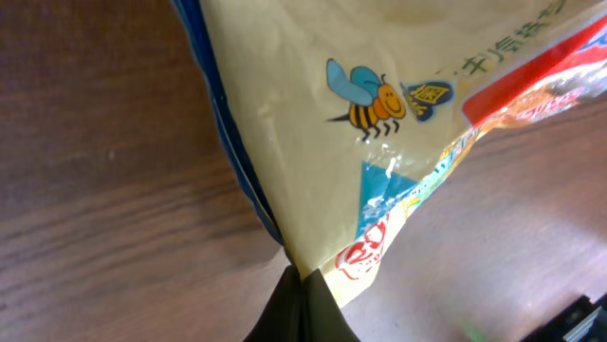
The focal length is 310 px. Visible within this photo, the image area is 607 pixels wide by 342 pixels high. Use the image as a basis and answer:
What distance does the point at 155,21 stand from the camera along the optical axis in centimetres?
8.3

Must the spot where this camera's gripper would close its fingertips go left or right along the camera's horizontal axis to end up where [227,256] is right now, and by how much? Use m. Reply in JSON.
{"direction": "left", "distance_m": 0.030}

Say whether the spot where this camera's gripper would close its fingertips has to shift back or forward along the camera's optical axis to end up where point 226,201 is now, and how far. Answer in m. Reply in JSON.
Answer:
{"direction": "forward", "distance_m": 0.019}

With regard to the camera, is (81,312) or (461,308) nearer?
(81,312)

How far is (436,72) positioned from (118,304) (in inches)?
5.65

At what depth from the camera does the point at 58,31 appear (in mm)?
75

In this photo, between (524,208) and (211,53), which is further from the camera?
(524,208)

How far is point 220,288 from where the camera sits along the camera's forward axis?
0.129 m

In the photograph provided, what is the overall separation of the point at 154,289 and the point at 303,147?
7.9 cm

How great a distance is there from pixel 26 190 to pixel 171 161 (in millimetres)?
38

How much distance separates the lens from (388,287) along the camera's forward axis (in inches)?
7.49

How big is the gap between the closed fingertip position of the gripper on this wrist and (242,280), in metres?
0.047

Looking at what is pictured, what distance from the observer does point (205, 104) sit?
0.098 m

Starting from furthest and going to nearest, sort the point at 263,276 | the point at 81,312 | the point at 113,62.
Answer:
the point at 263,276 > the point at 81,312 > the point at 113,62

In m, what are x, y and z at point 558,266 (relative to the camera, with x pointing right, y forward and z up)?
(0.284, 0.342, -0.106)

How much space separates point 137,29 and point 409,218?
15.2 centimetres

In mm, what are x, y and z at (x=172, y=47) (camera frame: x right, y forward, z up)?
(-38, 87, 35)

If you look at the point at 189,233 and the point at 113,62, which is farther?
the point at 189,233

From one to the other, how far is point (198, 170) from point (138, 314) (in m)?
0.061

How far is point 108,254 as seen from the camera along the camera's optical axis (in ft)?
0.332

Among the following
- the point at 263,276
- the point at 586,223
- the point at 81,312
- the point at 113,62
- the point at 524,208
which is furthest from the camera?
the point at 586,223

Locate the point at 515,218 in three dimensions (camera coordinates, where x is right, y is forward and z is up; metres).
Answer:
(0.166, 0.241, -0.037)

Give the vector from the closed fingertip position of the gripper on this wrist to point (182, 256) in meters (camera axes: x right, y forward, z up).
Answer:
(-0.044, 0.019, 0.002)

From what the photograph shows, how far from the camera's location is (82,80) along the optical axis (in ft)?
0.264

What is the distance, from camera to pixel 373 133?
0.098 metres

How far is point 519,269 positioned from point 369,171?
0.281 meters

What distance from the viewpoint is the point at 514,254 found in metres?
0.267
